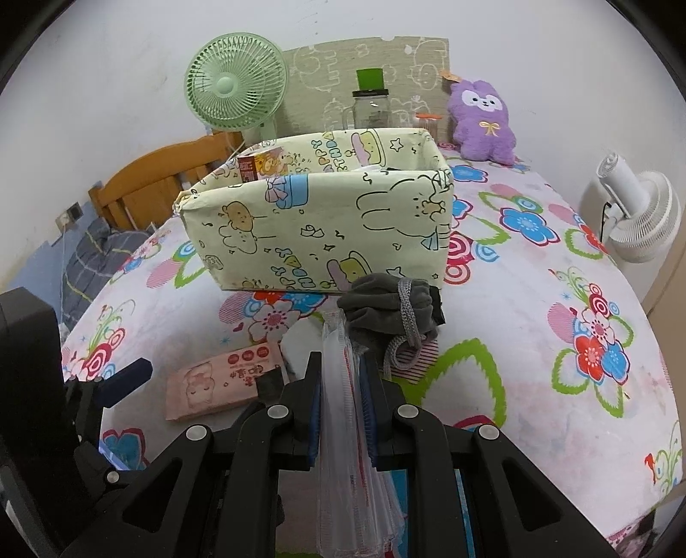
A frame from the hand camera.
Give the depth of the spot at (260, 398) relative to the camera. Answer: 0.145 meters
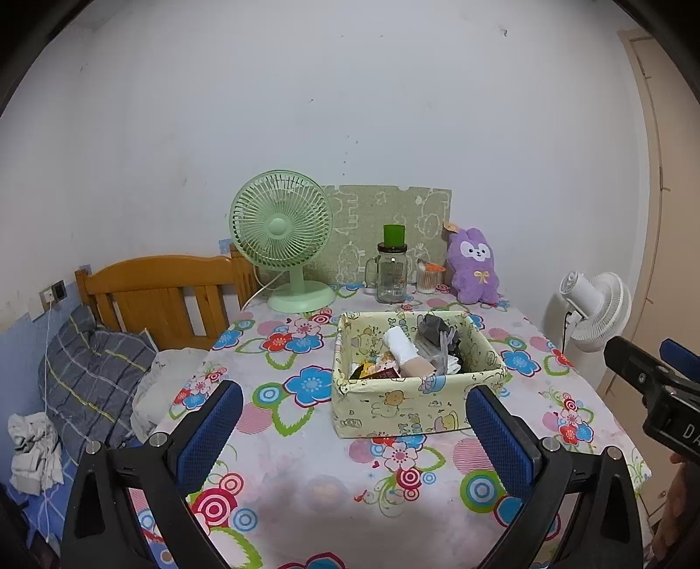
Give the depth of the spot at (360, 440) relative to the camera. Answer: 0.300 meters
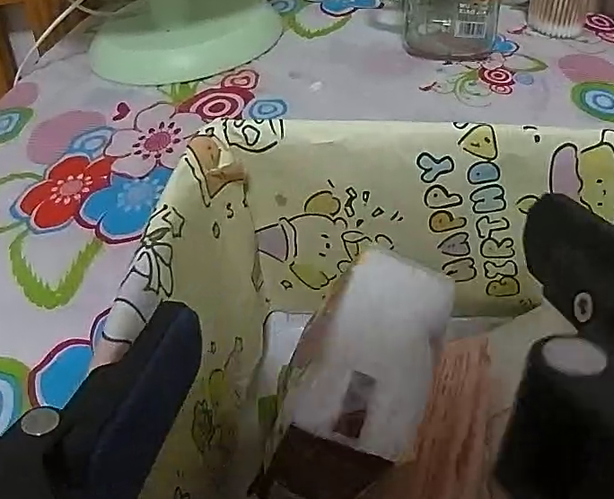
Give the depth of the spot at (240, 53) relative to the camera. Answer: 0.408 meters
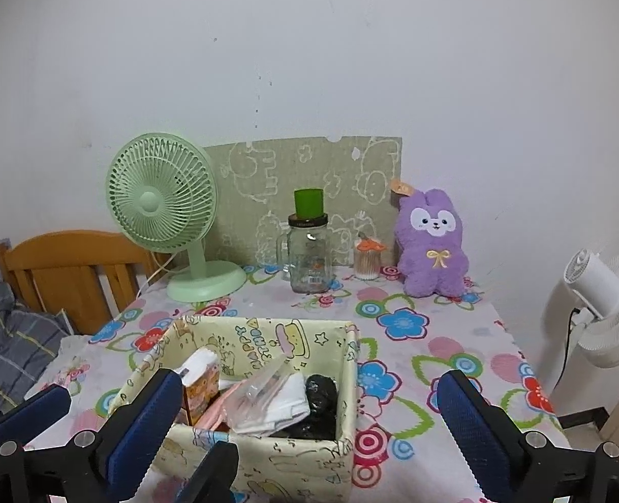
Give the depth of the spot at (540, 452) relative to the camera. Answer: 0.050 meters
